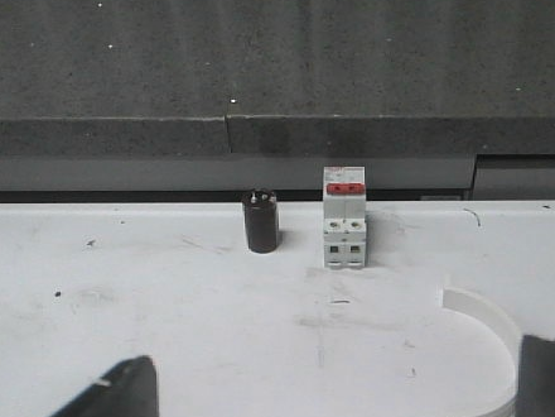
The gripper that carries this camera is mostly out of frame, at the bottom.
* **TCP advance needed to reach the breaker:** 0.39 meters.
